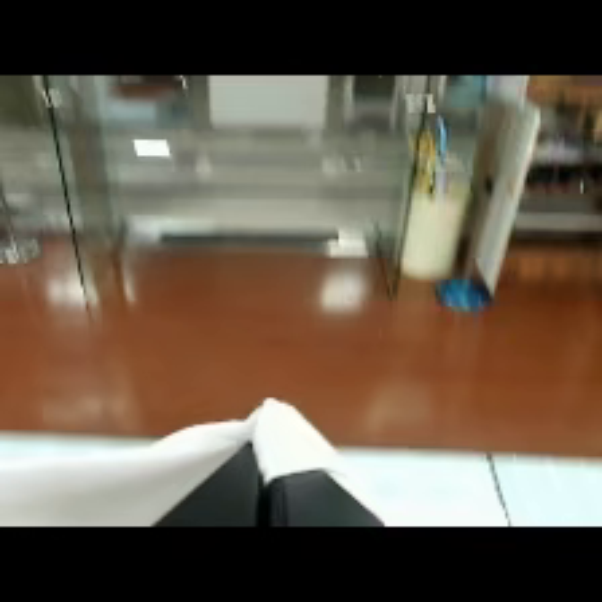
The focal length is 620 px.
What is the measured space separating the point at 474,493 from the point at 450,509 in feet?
0.16

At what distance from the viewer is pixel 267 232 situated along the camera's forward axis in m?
2.46

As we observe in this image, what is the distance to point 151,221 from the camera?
2.52 meters

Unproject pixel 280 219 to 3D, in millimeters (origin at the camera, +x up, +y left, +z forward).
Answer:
(456, -77, 2431)

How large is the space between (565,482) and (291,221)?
1.71m

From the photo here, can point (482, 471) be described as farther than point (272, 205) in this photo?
No

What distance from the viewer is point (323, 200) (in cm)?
236.0

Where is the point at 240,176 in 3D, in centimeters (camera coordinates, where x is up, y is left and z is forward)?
(60.2, 7.9, 233.7)

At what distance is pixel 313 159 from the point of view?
7.427ft

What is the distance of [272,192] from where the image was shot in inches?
92.94

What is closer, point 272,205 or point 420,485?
point 420,485

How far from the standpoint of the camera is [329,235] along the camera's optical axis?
2.44 metres

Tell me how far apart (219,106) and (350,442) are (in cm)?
128.3

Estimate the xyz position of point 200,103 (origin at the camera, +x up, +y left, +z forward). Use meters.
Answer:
(0.821, 0.217, 2.187)

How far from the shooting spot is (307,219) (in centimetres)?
241.9

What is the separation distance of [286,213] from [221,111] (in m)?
0.46

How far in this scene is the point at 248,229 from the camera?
8.123 ft

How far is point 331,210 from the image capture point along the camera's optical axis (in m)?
2.39

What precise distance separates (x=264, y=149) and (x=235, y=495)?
7.322ft

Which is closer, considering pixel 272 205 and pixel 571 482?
pixel 571 482

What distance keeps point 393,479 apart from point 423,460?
6.3 cm
